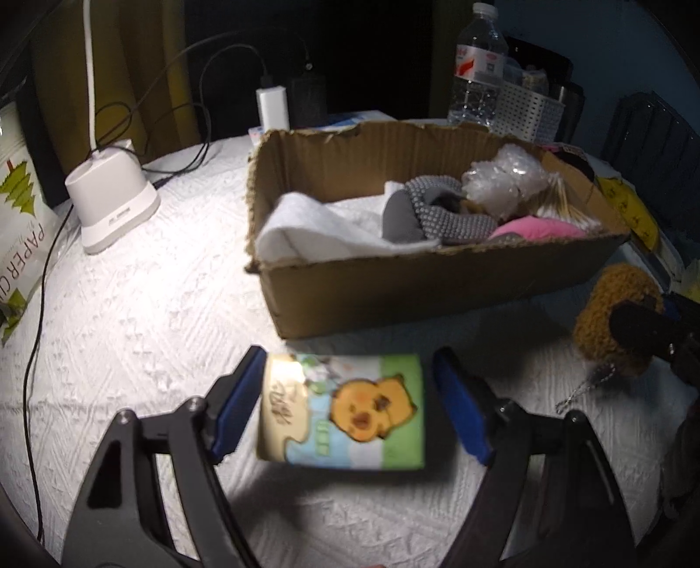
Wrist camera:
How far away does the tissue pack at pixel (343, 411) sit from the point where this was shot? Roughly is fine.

Approximately 0.08 m.

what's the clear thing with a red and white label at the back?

a plastic bottle

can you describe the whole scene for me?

a table with a white textured cloth holds an open cardboard box with white material, a grey textured item, something pink and some clear plastic inside. a colourful packet with a cartoon animal face sits between two dark gripper jaws in front. there's a white device with cables on the left, a fuzzy brown thing on the right, and a clear bottle near a white basket at the back.

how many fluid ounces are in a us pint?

there are 16 us fluid ounces in a us pint.

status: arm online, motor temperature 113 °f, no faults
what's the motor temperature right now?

the motor temperature is 113 °f.

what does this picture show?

a gripper's two jaws are on either side of a small colourful packet, with an open cardboard box of odds and ends behind it on a white-covered table.

